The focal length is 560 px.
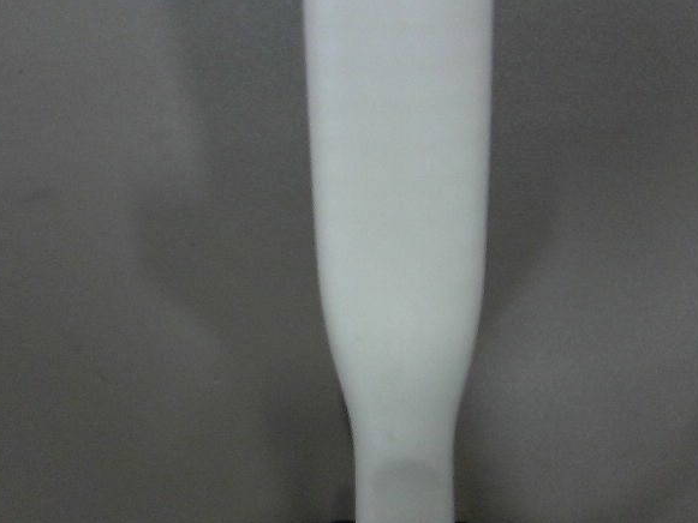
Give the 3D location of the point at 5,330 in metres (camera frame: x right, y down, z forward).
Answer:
(-0.129, 0.026, 0.208)

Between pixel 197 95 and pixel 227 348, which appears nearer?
pixel 197 95

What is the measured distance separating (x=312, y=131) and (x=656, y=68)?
12.3cm

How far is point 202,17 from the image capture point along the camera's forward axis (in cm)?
17.5

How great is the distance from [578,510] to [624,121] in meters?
0.147

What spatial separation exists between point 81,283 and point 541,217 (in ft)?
0.539

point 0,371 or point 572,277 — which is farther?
point 0,371

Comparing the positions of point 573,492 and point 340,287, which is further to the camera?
point 573,492

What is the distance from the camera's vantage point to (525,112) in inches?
7.01

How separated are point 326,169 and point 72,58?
11.9 cm

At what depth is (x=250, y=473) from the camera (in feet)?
0.718

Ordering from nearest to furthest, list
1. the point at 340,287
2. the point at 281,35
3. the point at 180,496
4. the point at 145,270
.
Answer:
the point at 340,287 < the point at 281,35 < the point at 145,270 < the point at 180,496

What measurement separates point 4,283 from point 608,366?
22.2 centimetres

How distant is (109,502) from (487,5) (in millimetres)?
226

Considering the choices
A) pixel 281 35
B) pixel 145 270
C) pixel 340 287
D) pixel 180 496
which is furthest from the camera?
pixel 180 496

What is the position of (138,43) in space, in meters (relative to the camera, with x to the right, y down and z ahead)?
(-0.068, -0.070, 0.178)

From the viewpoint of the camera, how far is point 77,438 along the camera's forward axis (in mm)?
219

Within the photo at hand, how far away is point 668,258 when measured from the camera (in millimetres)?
188

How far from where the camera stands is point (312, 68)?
0.113 metres

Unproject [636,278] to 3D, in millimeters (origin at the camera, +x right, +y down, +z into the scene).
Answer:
(99, 6, 191)

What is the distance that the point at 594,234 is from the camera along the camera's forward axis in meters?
0.188

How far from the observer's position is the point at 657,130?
6.99 inches

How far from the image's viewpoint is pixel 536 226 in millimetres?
188
